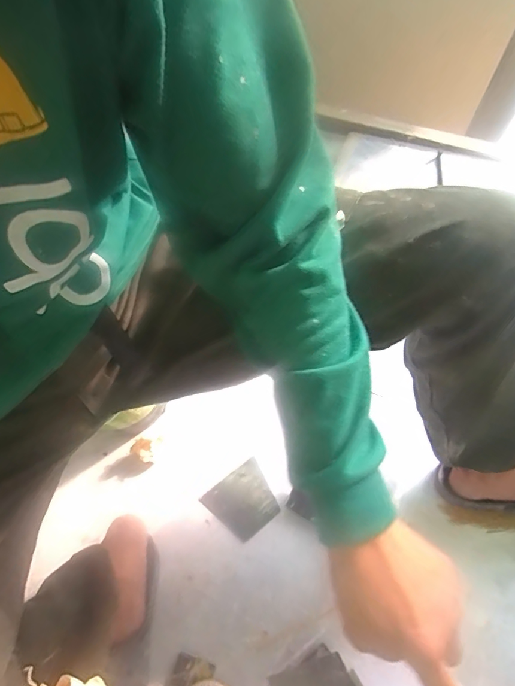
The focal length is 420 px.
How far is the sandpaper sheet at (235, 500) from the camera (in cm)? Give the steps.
Opposite edges: (202, 505), (257, 461)
Physical size ≈ 11.2 cm
Size in pixels = √((257 − 202)² + (505 − 461)²) = 70 px
Depth = focal length × physical size ÷ size in pixels = 420 × 11.2 ÷ 70 = 67.2 cm
